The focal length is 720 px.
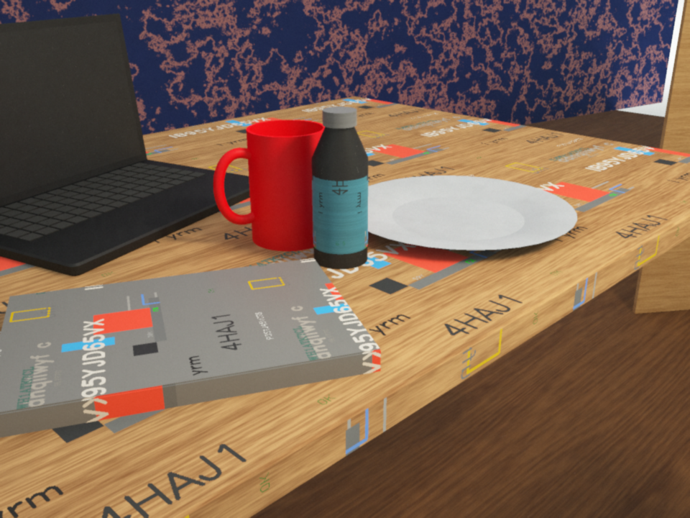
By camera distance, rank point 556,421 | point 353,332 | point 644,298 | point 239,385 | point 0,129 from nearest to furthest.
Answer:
1. point 239,385
2. point 353,332
3. point 0,129
4. point 556,421
5. point 644,298

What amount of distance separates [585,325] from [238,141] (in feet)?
4.375

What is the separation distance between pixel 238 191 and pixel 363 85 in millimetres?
3099

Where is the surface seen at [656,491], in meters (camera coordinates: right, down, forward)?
(0.616, 0.458, 1.432)

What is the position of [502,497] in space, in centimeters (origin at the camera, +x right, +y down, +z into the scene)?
(30.7, 46.6, 141.7)

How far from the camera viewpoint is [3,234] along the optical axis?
0.710 m

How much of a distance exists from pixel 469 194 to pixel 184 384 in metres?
0.485

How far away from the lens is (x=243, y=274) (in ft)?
1.992

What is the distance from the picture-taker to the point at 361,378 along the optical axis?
48.9cm

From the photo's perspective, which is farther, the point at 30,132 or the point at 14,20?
the point at 14,20

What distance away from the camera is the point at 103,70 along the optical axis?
0.897 meters

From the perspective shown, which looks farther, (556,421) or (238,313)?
(556,421)

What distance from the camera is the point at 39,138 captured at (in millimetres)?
827

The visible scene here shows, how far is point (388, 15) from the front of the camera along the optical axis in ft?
12.335

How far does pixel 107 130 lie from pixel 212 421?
579mm

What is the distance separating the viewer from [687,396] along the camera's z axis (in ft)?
5.708

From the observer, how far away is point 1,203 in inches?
31.21
